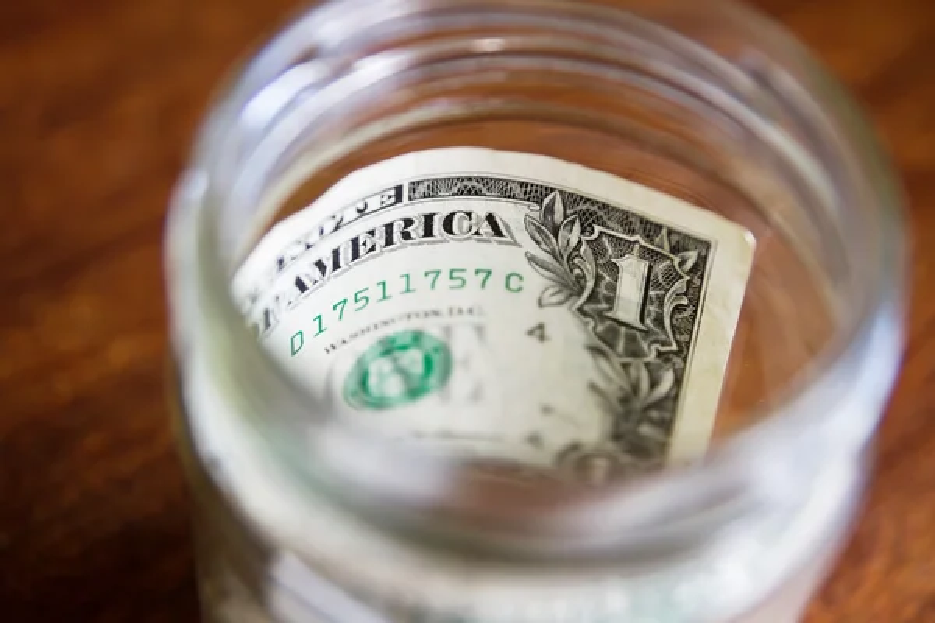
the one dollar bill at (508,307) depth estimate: 29.3 cm
